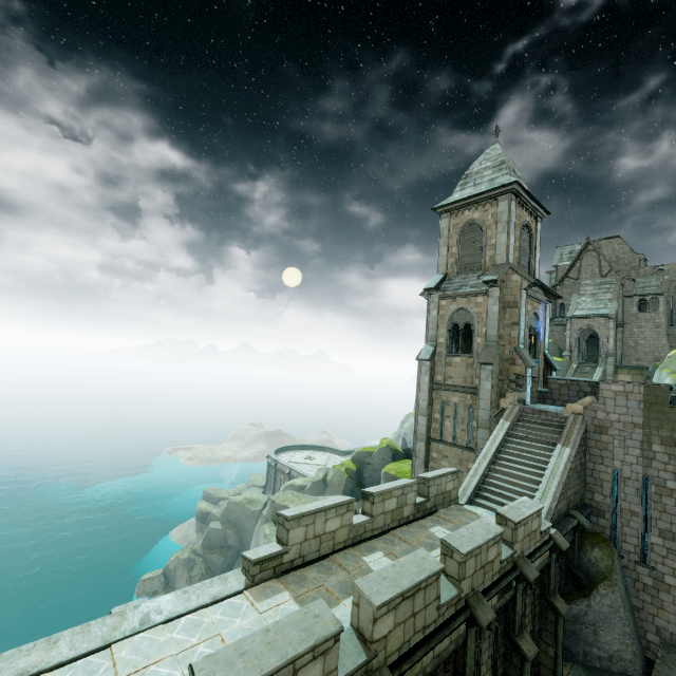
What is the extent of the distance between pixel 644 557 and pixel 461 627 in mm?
11873

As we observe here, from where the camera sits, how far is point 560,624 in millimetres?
11445

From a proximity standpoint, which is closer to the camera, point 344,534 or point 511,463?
point 344,534

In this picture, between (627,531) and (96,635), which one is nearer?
(96,635)

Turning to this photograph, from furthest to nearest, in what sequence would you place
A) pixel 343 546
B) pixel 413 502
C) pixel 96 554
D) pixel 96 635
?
1. pixel 96 554
2. pixel 413 502
3. pixel 343 546
4. pixel 96 635

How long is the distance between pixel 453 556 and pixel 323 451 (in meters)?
52.8

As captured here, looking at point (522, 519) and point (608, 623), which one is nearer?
point (522, 519)

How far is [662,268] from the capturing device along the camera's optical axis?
49844mm

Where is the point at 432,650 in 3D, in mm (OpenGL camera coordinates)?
(1958, -6464, -7000)

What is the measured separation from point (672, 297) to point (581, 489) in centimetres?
4338

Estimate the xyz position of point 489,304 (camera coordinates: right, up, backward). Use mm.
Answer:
(9095, 1996, -20281)

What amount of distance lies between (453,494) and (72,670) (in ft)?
41.0

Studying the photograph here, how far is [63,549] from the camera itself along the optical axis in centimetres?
5262

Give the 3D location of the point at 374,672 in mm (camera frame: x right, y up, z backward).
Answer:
(640, -5869, -5934)

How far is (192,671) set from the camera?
4406 mm

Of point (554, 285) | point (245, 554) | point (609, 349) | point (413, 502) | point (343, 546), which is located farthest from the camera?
point (554, 285)

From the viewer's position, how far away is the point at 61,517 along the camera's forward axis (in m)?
59.5

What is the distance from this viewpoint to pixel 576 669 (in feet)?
40.3

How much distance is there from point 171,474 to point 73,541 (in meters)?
19.6

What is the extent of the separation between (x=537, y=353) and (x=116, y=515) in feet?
239

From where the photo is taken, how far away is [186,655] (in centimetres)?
618

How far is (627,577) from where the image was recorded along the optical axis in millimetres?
13977

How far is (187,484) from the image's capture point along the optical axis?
7069cm
